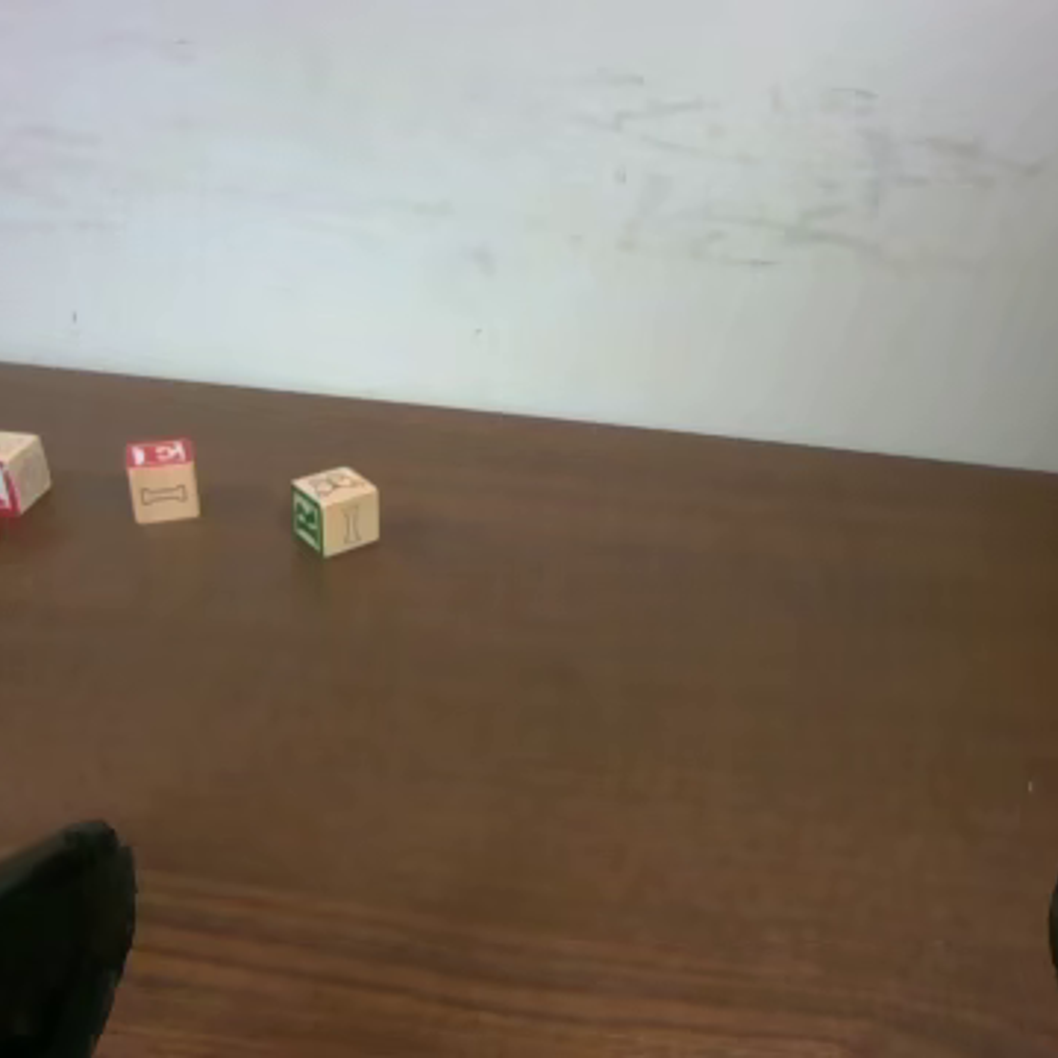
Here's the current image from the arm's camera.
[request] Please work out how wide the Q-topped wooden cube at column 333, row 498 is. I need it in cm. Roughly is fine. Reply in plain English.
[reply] The physical width of the Q-topped wooden cube at column 333, row 498 comes out to 4 cm.
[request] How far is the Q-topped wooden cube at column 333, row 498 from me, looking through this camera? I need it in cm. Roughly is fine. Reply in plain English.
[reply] The camera sees the Q-topped wooden cube at column 333, row 498 at a depth of 45 cm.
